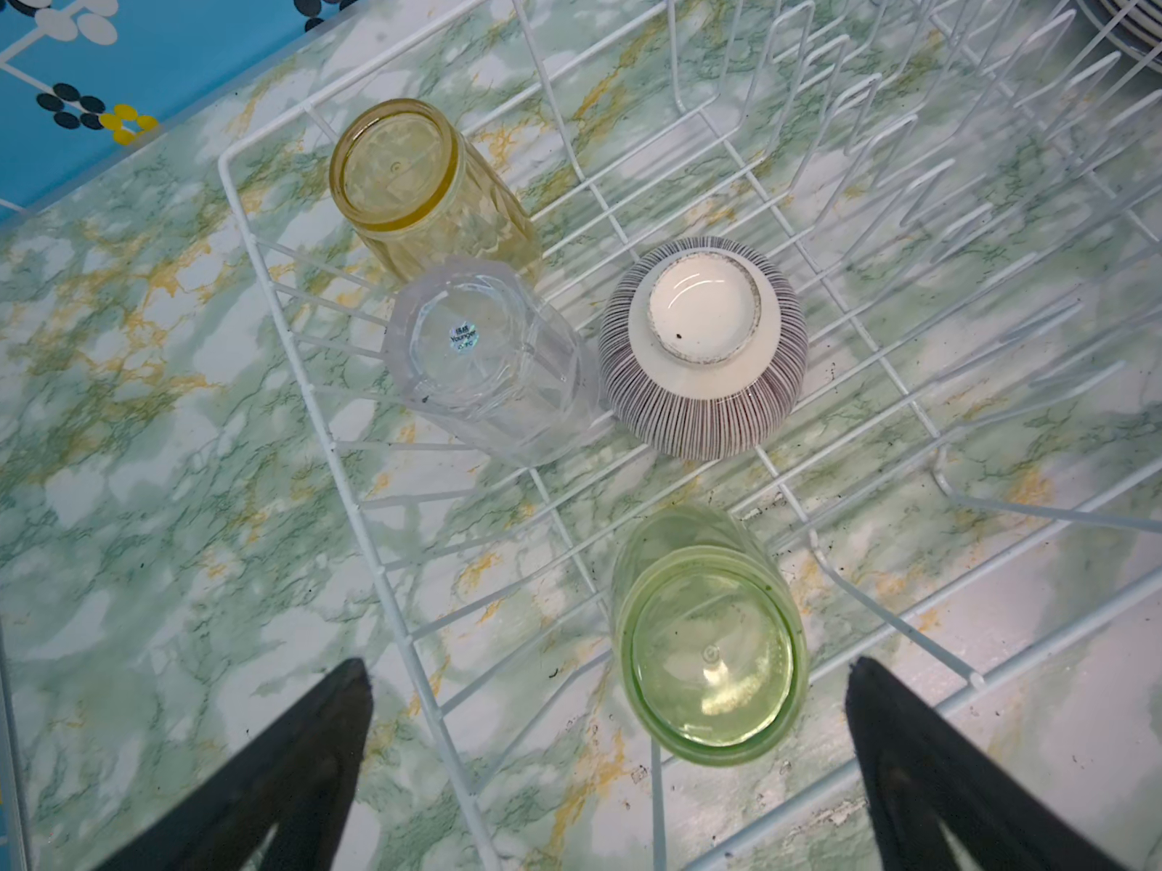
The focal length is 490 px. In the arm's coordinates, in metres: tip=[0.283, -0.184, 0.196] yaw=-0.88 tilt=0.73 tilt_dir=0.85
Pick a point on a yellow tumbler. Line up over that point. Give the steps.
Yellow tumbler: at (398, 165)
Where the gripper would land: (630, 622)
Offset right in the picture ≈ -0.103 m
Offset up in the picture ≈ 0.178 m
Picture right, in the arm's axes = (cos(yaw), sin(yaw)) = (cos(-0.88), sin(-0.88)) = (0.637, -0.771)
Picture up, in the arm's axes = (-sin(yaw), cos(yaw)) = (0.771, 0.637)
Move = offset right × picture right + offset up × picture up = -0.103 × (0.637, -0.771) + 0.178 × (0.771, 0.637) = (0.072, 0.193) m
Target = tip + move = (0.283, -0.184) + (0.072, 0.193) = (0.355, 0.009) m
Length of the move = √(0.072² + 0.193²) = 0.206 m
Lined up already (within 0.02 m)? 0.206 ≥ 0.02, so no
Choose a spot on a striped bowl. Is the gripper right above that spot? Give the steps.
Striped bowl: at (703, 353)
Where the gripper would land: (630, 622)
Offset right in the picture ≈ 0.030 m
Offset up in the picture ≈ 0.099 m
Picture right, in the arm's axes = (cos(yaw), sin(yaw)) = (cos(-0.88), sin(-0.88)) = (0.637, -0.771)
Picture up, in the arm's axes = (-sin(yaw), cos(yaw)) = (0.771, 0.637)
Move = offset right × picture right + offset up × picture up = 0.030 × (0.637, -0.771) + 0.099 × (0.771, 0.637) = (0.095, 0.040) m
Target = tip + move = (0.283, -0.184) + (0.095, 0.040) = (0.378, -0.144) m
Length of the move = √(0.095² + 0.040²) = 0.103 m
Lined up (within 0.02 m)? 0.103 ≥ 0.02, so no
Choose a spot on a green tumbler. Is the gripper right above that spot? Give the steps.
Green tumbler: at (707, 655)
Where the gripper would land: (630, 622)
Offset right in the picture ≈ 0.024 m
Offset up in the picture ≈ -0.010 m
Picture right, in the arm's axes = (cos(yaw), sin(yaw)) = (cos(-0.88), sin(-0.88)) = (0.637, -0.771)
Picture up, in the arm's axes = (-sin(yaw), cos(yaw)) = (0.771, 0.637)
Move = offset right × picture right + offset up × picture up = 0.024 × (0.637, -0.771) + (-0.010) × (0.771, 0.637) = (0.008, -0.025) m
Target = tip + move = (0.283, -0.184) + (0.008, -0.025) = (0.291, -0.209) m
Length of the move = √(0.008² + (-0.025)²) = 0.026 m
Lined up (within 0.02 m)? 0.026 ≥ 0.02, so no
